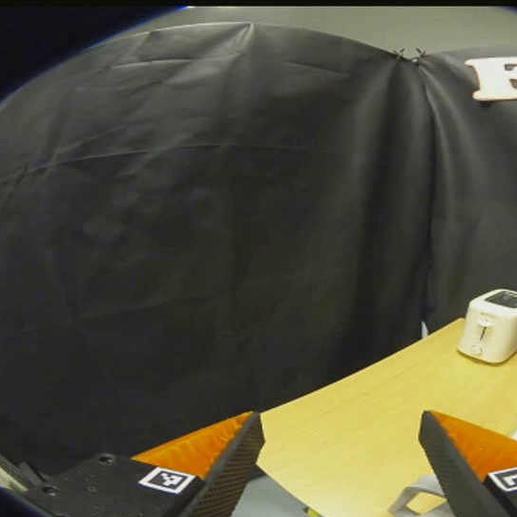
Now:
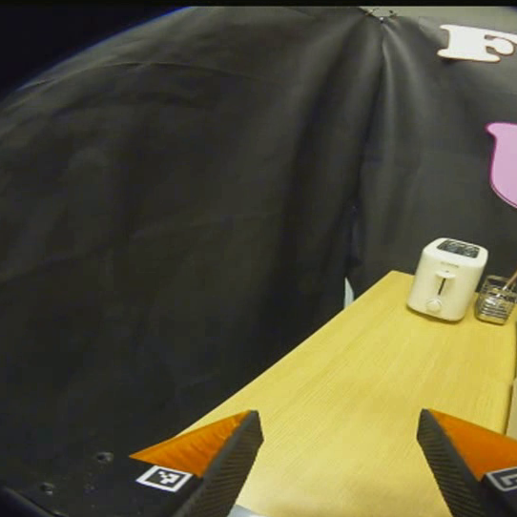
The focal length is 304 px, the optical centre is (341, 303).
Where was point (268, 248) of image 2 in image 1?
[348, 297]
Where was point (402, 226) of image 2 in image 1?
[468, 279]
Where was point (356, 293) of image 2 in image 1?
[431, 336]
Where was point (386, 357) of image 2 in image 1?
[421, 388]
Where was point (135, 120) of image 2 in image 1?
[235, 200]
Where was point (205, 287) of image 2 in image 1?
[296, 325]
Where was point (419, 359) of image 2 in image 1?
[448, 393]
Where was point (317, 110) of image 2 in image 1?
[384, 179]
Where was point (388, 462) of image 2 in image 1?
[383, 460]
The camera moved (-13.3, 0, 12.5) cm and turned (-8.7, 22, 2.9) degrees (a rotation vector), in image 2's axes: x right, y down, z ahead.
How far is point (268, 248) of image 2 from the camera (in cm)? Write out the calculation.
Match in image 1: (348, 297)
Lens distortion: too large to triangulate
Depth ~ 62.1 cm
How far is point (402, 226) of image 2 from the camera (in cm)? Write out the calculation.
Match in image 1: (468, 279)
Lens distortion: too large to triangulate
Depth ~ 77.1 cm
